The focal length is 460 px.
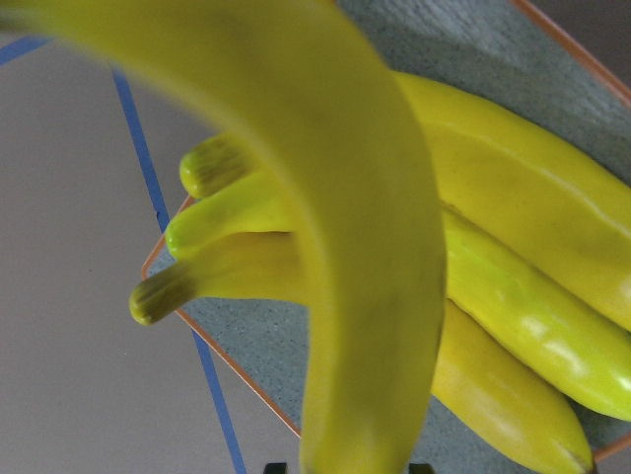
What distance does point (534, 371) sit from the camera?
0.616 ft

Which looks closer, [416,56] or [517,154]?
[517,154]

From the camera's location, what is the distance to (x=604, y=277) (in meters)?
0.156

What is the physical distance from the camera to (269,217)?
18.9cm

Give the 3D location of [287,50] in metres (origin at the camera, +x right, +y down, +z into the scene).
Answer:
(-0.007, -0.049, 0.119)

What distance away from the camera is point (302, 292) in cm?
20.5

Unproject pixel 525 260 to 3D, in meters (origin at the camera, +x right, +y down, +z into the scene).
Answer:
(0.079, 0.008, 0.173)

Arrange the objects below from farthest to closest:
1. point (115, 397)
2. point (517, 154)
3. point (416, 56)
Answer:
point (115, 397)
point (416, 56)
point (517, 154)

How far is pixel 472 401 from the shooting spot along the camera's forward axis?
0.193m

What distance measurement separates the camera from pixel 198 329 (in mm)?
246

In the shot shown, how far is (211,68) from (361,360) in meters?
0.090

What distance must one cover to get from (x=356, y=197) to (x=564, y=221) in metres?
0.084

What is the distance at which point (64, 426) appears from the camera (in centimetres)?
41.8

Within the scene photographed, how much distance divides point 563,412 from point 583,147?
4.15 inches

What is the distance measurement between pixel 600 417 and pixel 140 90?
30.8cm

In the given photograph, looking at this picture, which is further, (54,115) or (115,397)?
(115,397)

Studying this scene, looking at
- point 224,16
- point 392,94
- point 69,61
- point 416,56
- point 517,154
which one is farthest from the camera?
point 69,61

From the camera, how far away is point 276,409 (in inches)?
9.70

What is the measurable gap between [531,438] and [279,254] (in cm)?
12.9

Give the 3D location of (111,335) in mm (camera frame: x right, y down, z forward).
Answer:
(-162, 77, 364)

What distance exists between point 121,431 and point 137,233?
0.184m

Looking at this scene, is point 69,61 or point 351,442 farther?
point 69,61

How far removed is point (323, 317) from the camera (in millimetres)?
136
